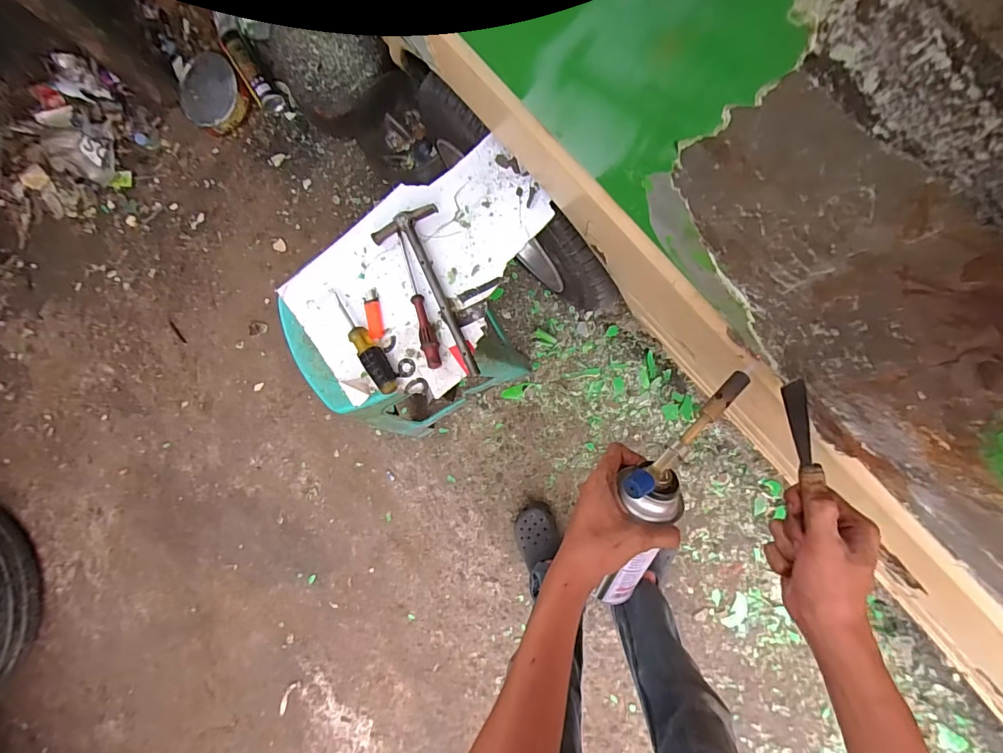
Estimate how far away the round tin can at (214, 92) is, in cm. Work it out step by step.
Opposite edges: (214, 51), (214, 134)
Real size across the view ~ 22.2 cm
Size in pixels = 134 - 51 = 83 px
Focal length ~ 460 px
Distance = focal length * real size / size in pixels = 460 * 22.2 / 83 = 123.0 cm
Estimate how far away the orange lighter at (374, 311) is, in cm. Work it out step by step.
Opposite edges: (369, 289), (378, 341)
Real size across the view ~ 7.8 cm
Size in pixels = sqrt((378 - 369)**2 + (341 - 289)**2) = 53 px
Distance = focal length * real size / size in pixels = 460 * 7.8 / 53 = 67.7 cm
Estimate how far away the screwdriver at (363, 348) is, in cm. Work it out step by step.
Opposite edges: (333, 289), (393, 392)
Real size across the view ~ 17.3 cm
Size in pixels = sqrt((393 - 333)**2 + (392 - 289)**2) = 119 px
Distance = focal length * real size / size in pixels = 460 * 17.3 / 119 = 66.9 cm
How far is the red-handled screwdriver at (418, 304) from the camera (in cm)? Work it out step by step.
Opposite edges: (401, 231), (431, 368)
Real size across the view ~ 20.2 cm
Size in pixels = sqrt((431 - 401)**2 + (368 - 231)**2) = 140 px
Distance = focal length * real size / size in pixels = 460 * 20.2 / 140 = 66.4 cm
